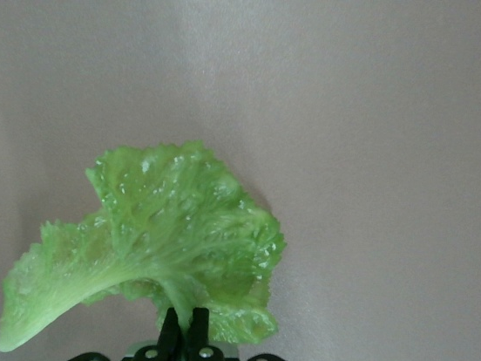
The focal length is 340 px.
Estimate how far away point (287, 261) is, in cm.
19.7
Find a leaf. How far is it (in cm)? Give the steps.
Position in the image: (155, 254)
Endpoints: (29, 248), (284, 241)
Size in pixels = sqrt((284 - 29)**2 + (248 - 241)**2) = 255 px
Real size ~ 11.5 cm
Depth = focal length * real size / size in pixels = 340 * 11.5 / 255 = 15.3 cm
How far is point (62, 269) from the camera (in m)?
0.138
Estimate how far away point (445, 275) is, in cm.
19.7
